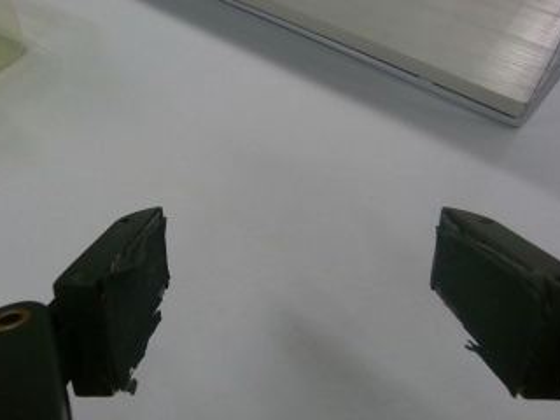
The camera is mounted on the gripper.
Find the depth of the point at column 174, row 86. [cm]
I'd say 23.0 cm.

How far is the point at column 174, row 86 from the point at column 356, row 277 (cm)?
It comes to 15.7 cm.

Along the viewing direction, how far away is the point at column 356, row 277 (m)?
About 0.163 m.

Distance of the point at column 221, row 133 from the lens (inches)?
Looks like 8.2 in.

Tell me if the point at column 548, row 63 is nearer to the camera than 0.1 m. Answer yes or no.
no

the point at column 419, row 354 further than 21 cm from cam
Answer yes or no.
no

